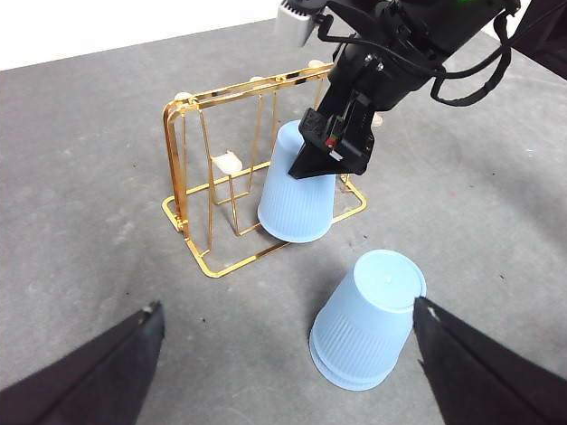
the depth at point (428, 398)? 38.1 centimeters
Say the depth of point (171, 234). 47.0 centimeters
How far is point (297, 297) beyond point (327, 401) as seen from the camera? 6.5 centimeters
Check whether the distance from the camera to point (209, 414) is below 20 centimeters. no
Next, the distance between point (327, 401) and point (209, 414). 10.5 centimeters
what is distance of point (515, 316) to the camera 44.7 centimeters
